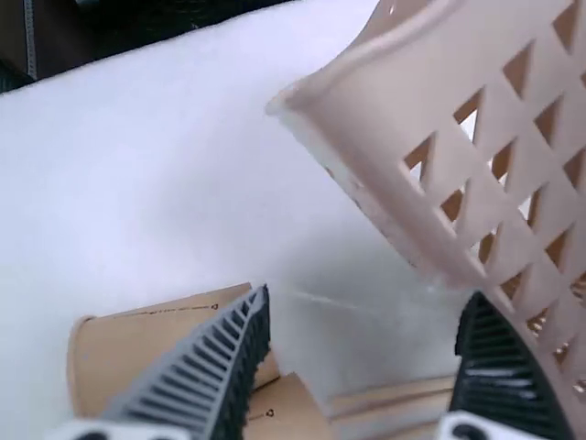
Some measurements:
Would you say point (x=289, y=402) is behind point (x=482, y=217), depth-wise, from the camera's view?
yes

How much extra distance from the camera does point (x=13, y=28) have compared with point (x=286, y=165)? Report lengths in cm. Roughly is fine. Leave out the unit.
64

Camera distance of point (x=124, y=145)? Report lengths in cm. Roughly is fine. Leave out the unit.
31

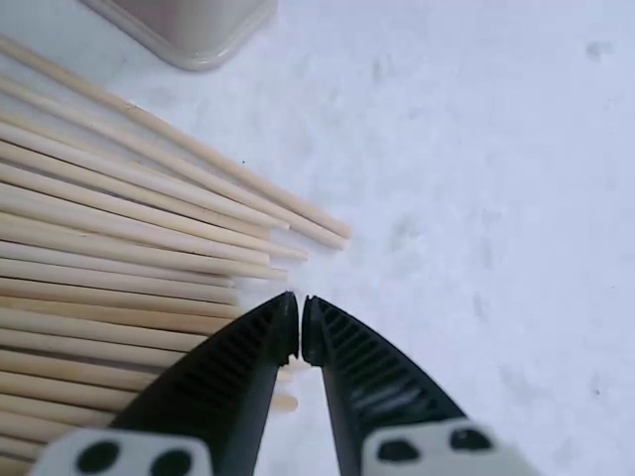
Would you say point (x=132, y=103) is behind point (x=560, y=224), depth-wise, from the camera's view?
no

Camera distance of point (x=429, y=140)? Report lengths in cm. Roughly is fine. Leave out the unit.
22

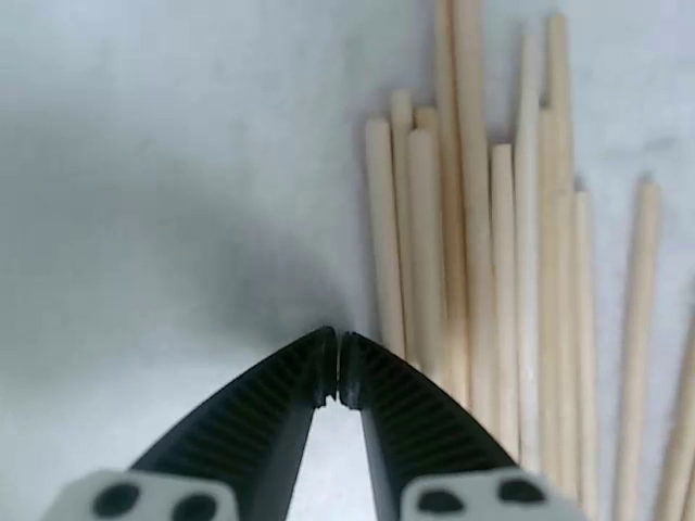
Camera distance of the chopsticks at pixel (x=457, y=239)? Report lengths in cm. Roughly is fine. Leave out the unit.
13

